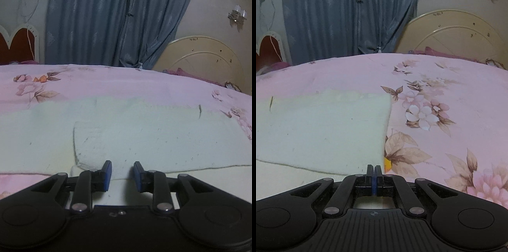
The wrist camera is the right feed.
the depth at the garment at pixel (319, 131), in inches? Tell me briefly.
Along the camera's viewing axis, the garment at pixel (319, 131) is 8.0 inches out.
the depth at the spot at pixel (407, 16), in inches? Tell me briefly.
Along the camera's viewing axis, the spot at pixel (407, 16) is 42.7 inches out.
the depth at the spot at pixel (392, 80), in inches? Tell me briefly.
Along the camera's viewing axis, the spot at pixel (392, 80) is 12.9 inches out.
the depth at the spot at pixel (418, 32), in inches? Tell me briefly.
Along the camera's viewing axis, the spot at pixel (418, 32) is 48.1 inches out.
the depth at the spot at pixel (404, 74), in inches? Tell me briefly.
Along the camera's viewing axis, the spot at pixel (404, 74) is 13.8 inches out.
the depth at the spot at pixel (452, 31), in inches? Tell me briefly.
Along the camera's viewing axis, the spot at pixel (452, 31) is 46.3 inches out.
